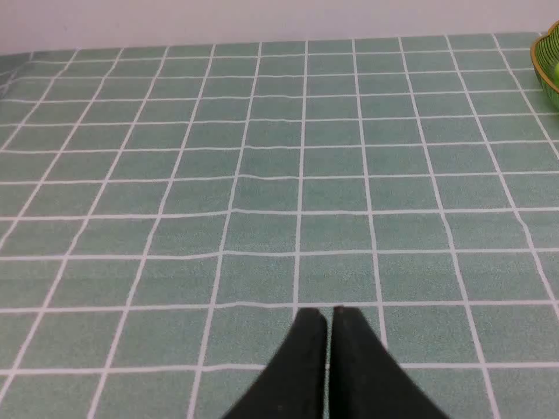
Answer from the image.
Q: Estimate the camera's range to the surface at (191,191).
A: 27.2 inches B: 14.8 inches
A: B
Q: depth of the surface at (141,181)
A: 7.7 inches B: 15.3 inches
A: B
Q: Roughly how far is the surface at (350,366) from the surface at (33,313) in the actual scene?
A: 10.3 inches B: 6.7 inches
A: A
